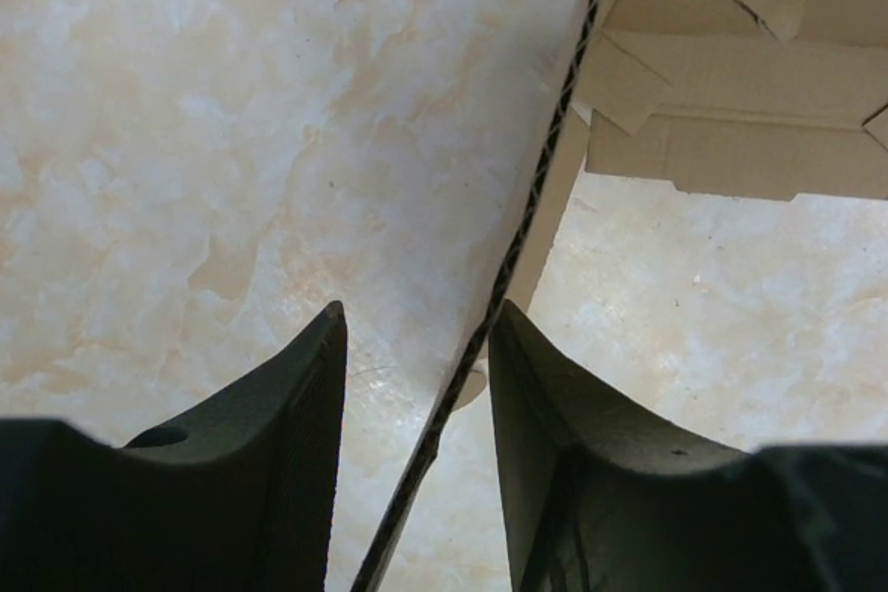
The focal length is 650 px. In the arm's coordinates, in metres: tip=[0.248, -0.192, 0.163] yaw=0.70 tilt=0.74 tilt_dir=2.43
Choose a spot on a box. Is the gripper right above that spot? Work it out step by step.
Box: pixel (821, 35)
Going straight down, the gripper lands at: (470, 229)
Error right in the picture ~ 0.136 m
Error up in the picture ~ 0.080 m
Picture right, in the arm's axes = (cos(yaw), sin(yaw)) = (cos(0.70), sin(0.70)) = (0.765, 0.644)
Picture up, in the arm's axes = (-sin(yaw), cos(yaw)) = (-0.644, 0.765)
Move = error right * picture right + error up * picture up = 0.136 * (0.765, 0.644) + 0.080 * (-0.644, 0.765) = (0.053, 0.149) m
Target = tip + move = (0.248, -0.192) + (0.053, 0.149) = (0.301, -0.043) m
Distance to move = sqrt(0.053**2 + 0.149**2) = 0.158 m
Lined up (within 0.02 m)? 0.158 >= 0.02, so no
